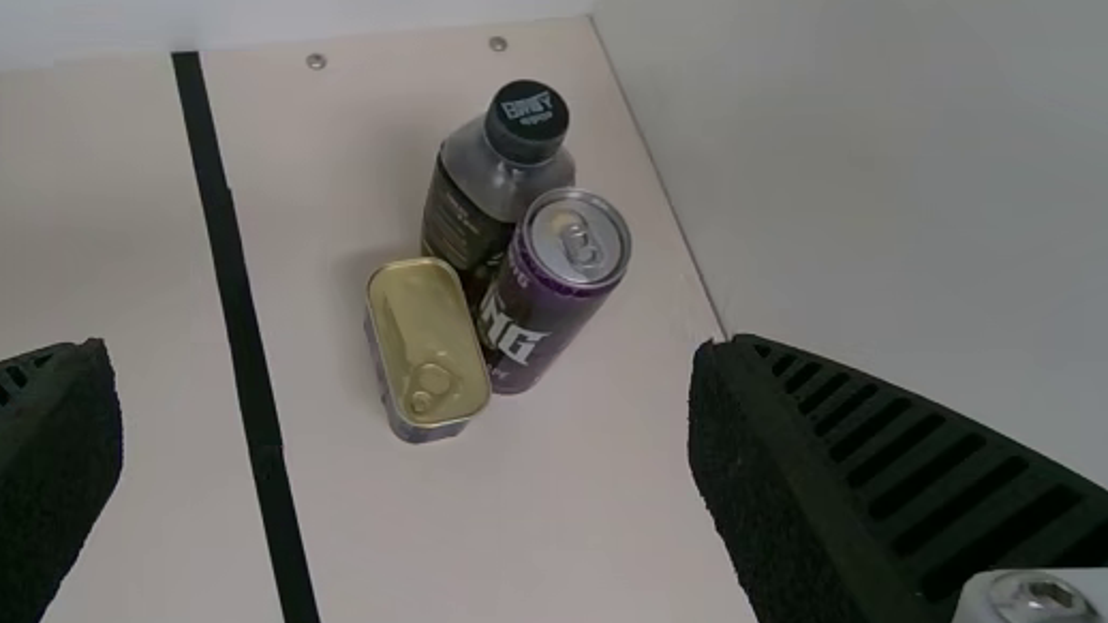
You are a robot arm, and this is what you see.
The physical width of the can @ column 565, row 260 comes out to 5.2 centimeters.
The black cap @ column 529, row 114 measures 3.7 centimeters across.
